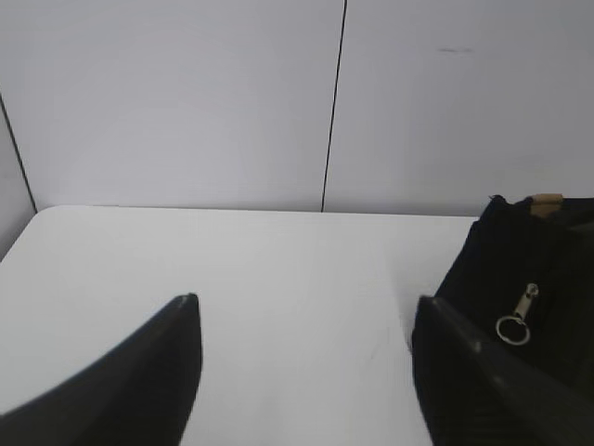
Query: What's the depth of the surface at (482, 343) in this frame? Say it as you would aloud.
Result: Nine centimetres
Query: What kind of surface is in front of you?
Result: It's a plain white tabletop with a pale wall or panel behind it.
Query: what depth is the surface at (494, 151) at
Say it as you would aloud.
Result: Sixty-two centimetres
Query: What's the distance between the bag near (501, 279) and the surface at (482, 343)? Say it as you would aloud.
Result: Thirty centimetres
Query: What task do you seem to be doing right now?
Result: I can't tell for certain, but my open gripper is over a table with a black fabric item off to the right, so I may be about to handle it.
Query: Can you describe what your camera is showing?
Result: I see a mostly empty white table against a pale wall or panel, with a black fabric item that looks like a bag at the right edge and my two dark, blurry gripper fingers at the bottom.
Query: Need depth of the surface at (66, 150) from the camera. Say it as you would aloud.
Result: Fifty-nine centimetres
